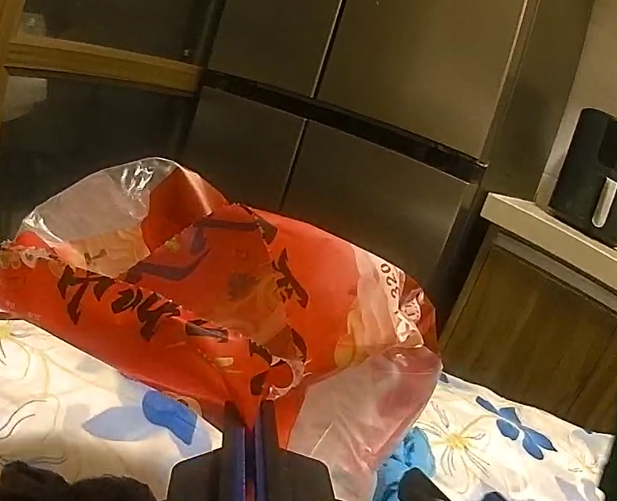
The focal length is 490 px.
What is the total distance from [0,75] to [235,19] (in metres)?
0.555

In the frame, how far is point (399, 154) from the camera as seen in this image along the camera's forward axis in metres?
0.884

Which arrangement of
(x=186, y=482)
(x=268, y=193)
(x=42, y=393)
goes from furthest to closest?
(x=268, y=193), (x=42, y=393), (x=186, y=482)

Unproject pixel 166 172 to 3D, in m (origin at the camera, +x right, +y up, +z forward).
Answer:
(-0.043, 0.024, 0.146)

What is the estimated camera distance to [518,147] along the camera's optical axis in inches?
39.02

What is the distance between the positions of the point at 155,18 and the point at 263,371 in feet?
4.039

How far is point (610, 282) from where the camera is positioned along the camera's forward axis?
786mm

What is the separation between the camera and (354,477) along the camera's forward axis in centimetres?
14.7

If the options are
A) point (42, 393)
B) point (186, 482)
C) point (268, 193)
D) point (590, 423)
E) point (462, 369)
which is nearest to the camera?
point (186, 482)

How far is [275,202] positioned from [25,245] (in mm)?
934

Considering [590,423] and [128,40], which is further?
[128,40]

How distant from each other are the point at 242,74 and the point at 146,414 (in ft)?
3.142

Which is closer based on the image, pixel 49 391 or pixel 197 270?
pixel 197 270

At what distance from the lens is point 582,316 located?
832mm

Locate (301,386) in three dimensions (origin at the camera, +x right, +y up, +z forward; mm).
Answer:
(-2, -36, 127)

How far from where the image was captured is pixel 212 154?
1.155 meters

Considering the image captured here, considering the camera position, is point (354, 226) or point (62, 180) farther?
point (62, 180)

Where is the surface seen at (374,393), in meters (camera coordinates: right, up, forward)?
(0.021, -0.043, 0.145)

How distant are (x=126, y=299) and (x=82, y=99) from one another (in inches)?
43.58

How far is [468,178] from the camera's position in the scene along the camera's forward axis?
82.7cm

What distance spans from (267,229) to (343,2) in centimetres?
93.4

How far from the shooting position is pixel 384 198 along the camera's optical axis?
35.90 inches

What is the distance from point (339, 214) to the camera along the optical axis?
38.13 inches
